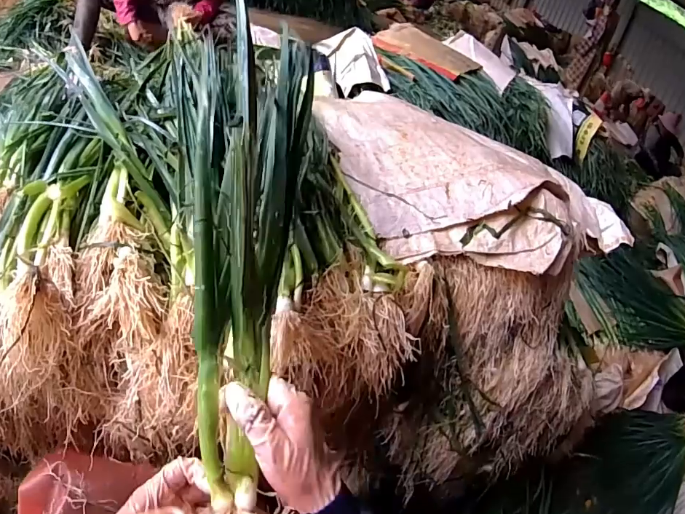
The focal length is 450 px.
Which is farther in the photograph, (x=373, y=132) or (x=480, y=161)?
(x=373, y=132)

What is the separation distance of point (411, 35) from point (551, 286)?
5.338 feet

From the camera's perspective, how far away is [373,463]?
607mm

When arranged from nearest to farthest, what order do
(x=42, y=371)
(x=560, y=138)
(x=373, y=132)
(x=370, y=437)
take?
(x=42, y=371) → (x=370, y=437) → (x=373, y=132) → (x=560, y=138)

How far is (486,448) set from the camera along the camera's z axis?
60.4 centimetres

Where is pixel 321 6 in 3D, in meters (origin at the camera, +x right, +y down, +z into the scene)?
(-0.079, -2.157, 3.459)

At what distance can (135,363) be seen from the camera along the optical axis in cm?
39.8

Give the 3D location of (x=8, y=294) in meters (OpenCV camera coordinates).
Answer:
(-0.331, 0.040, 0.356)

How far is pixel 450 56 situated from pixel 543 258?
1505 mm

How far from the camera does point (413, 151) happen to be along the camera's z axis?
65.4cm

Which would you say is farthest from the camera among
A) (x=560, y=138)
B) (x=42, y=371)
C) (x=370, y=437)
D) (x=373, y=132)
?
(x=560, y=138)

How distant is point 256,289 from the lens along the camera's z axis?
333mm

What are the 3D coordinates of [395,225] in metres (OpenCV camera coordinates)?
(0.065, -0.038, 0.548)

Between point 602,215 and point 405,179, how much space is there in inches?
18.41

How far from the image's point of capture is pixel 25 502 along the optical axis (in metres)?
0.350

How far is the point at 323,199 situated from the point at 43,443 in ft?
1.722

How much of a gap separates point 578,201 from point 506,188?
0.346 m

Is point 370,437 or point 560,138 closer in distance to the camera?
point 370,437

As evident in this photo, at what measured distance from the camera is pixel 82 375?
0.409 meters

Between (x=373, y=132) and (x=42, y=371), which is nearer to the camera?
(x=42, y=371)

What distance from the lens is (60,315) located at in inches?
14.95

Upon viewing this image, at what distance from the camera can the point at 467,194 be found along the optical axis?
574mm

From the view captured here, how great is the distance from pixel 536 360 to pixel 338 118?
0.511m
